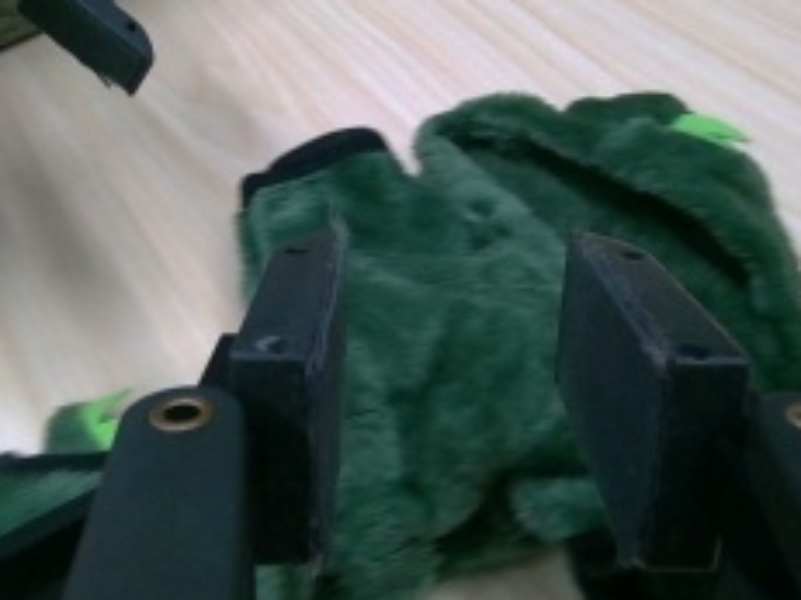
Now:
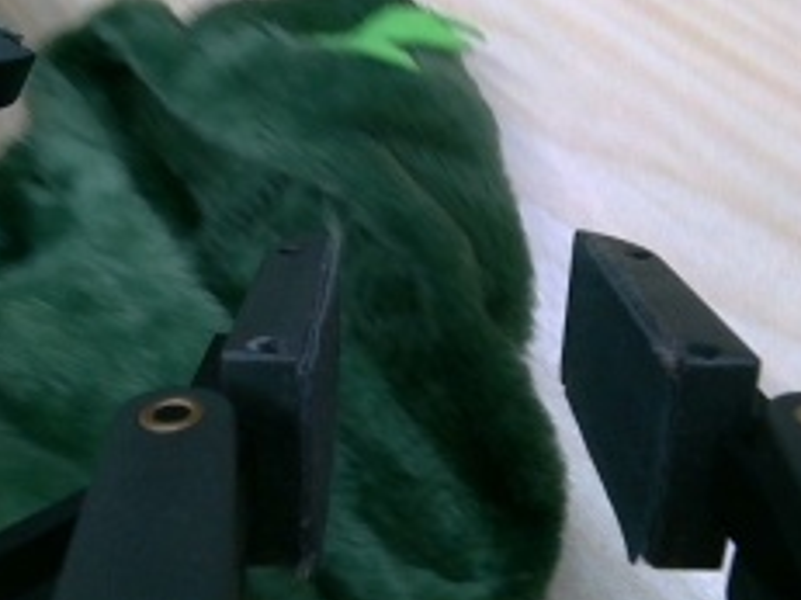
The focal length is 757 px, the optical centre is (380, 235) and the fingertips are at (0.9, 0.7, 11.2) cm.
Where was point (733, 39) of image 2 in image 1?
out of view
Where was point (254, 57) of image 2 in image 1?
[640, 131]
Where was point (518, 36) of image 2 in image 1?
[752, 141]
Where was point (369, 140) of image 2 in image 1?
[721, 184]
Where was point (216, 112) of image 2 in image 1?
[627, 162]
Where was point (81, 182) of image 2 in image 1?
[502, 207]
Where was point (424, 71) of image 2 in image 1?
[734, 151]
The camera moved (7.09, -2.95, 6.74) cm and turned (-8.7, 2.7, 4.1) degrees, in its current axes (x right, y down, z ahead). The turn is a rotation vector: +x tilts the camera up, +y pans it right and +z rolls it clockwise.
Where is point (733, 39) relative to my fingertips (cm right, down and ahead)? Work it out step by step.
Same point in image 1: out of view, so can't triangulate
Depth by eye ≈ 17.7 cm
Right of the camera = (x − centre x) × depth / focal length = (733 − 380) × 17.7 / 757 = 8.3 cm
Down from the camera = (y − centre y) × depth / focal length = (39 − 235) × 17.7 / 757 = -4.6 cm
From the fingertips = (right, down, depth) − fingertips = (8.3, -4.6, 17.7) − (0.9, 0.7, 11.2) = (7.4, -5.3, 6.5) cm
Is that point where the fingertips would close? no
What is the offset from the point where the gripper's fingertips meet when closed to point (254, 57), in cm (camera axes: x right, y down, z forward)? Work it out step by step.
Same point in image 1: (640, 131)
Lens distortion: small
Without the rotation = (640, 131) rotated by (8.7, -2.7, -4.1) degrees = (597, -5)
Disparity in x = 597 − 254 = 343 px
Pixels from centre = 597 − 380 = 217 px
Depth = (focal length × move right − pixels from centre × move ahead) / disparity = (757 × 7.09 − 217 × 6.74) / 343 = (5367.13 − 1462.58) / 343 = 3904.55 / 343 = 11.4 cm
Right of the camera = (x − centre x) × depth / focal length = (254 − 380) × 11.4 / 757 = -1.9 cm
Down from the camera = (y − centre y) × depth / focal length = (57 − 235) × 11.4 / 757 = -2.7 cm
From the fingertips = (right, down, depth) − fingertips = (-1.9, -2.7, 11.4) − (0.9, 0.7, 11.2) = (-2.8, -3.4, 0.2) cm
Is that point where the fingertips would close? no
